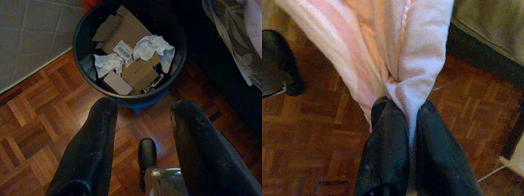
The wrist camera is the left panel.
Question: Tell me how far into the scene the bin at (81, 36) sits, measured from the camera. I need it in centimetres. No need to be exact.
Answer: 39

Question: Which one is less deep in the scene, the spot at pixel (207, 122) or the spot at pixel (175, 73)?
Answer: spot at pixel (207, 122)

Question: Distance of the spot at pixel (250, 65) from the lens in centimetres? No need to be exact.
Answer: 37

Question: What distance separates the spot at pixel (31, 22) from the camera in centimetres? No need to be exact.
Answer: 43

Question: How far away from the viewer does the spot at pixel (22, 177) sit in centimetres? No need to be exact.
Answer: 60

